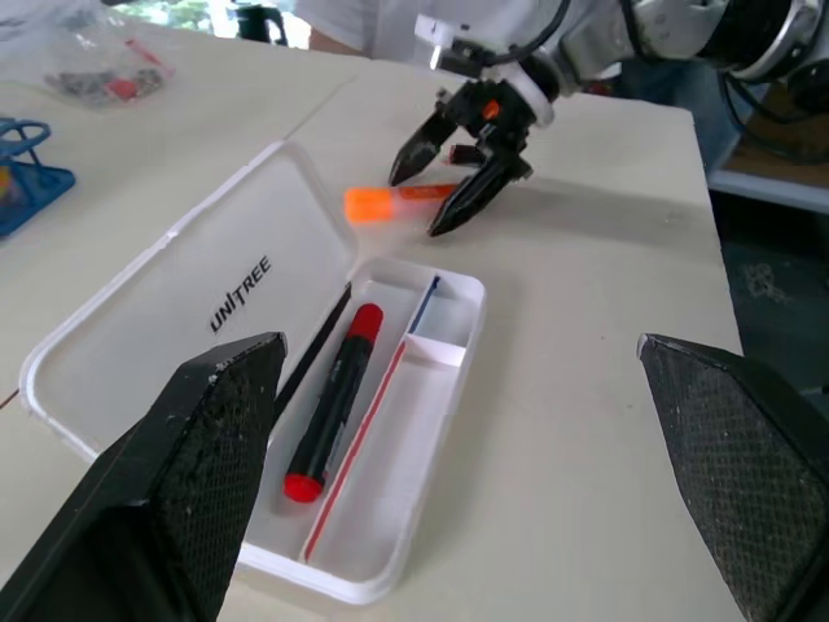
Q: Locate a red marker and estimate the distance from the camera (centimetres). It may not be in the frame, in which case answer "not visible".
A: (332, 402), 25.7cm
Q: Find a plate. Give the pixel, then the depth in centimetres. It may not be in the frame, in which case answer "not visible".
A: not visible
